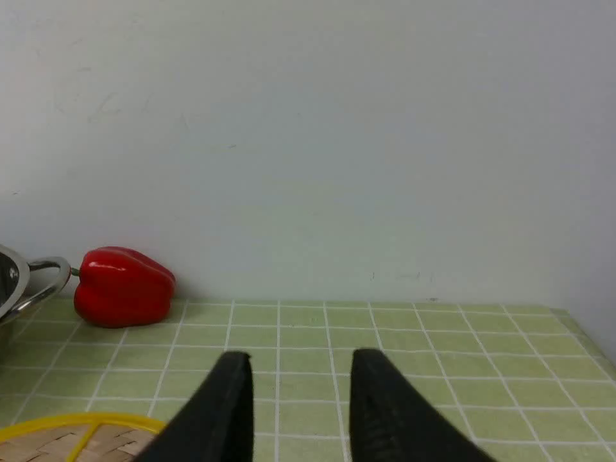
which is nearer, pixel 34,53 or pixel 585,239
Answer: pixel 34,53
What's the z-distance of pixel 3,171 from the camera in mm? A rough figure will do.
Answer: 559 mm
At what distance from the camera does pixel 439,220 appear in mm? A rough figure will do.
Answer: 605 mm
Tell me the distance from the viewpoint to pixel 366,284. Use mm. A rough figure will do.
Answer: 631 mm
